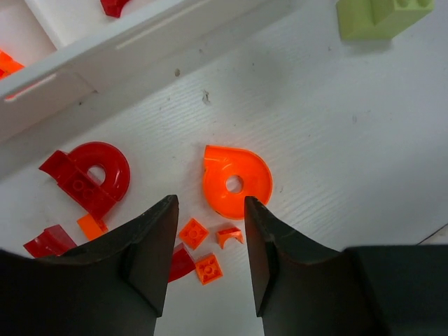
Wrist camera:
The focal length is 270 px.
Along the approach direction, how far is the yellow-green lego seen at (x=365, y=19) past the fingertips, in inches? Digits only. 6
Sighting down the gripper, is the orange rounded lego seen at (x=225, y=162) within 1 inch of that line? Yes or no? yes
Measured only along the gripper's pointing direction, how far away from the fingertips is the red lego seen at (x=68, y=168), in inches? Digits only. 1
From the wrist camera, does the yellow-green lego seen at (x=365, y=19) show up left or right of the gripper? right
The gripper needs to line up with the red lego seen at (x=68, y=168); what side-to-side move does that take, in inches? left by 4
